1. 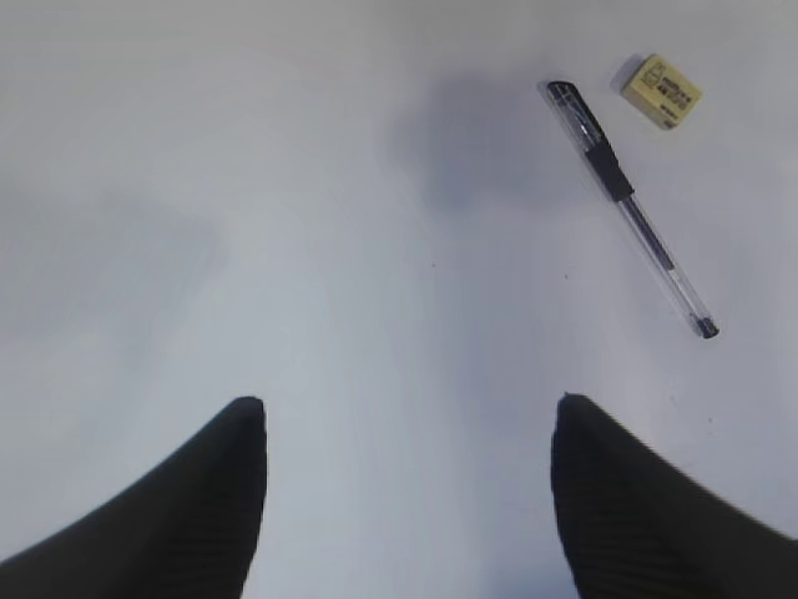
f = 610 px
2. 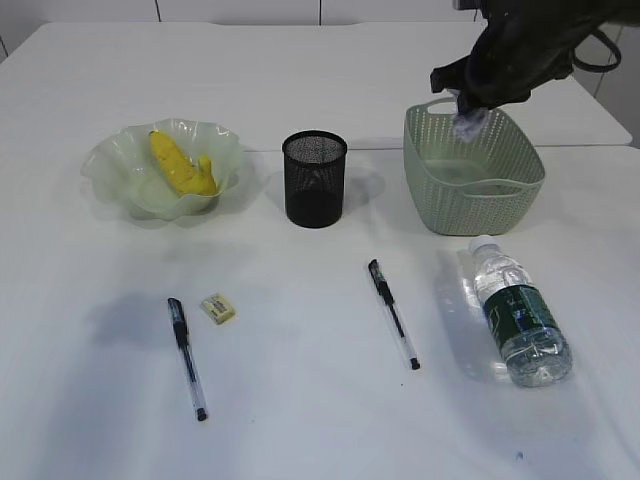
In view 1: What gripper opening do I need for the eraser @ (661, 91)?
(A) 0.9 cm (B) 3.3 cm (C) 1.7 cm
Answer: B
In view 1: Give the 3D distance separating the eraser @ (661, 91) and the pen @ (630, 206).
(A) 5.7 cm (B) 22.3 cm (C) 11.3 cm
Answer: A
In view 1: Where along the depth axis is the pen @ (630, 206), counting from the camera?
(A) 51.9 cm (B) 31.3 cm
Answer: B
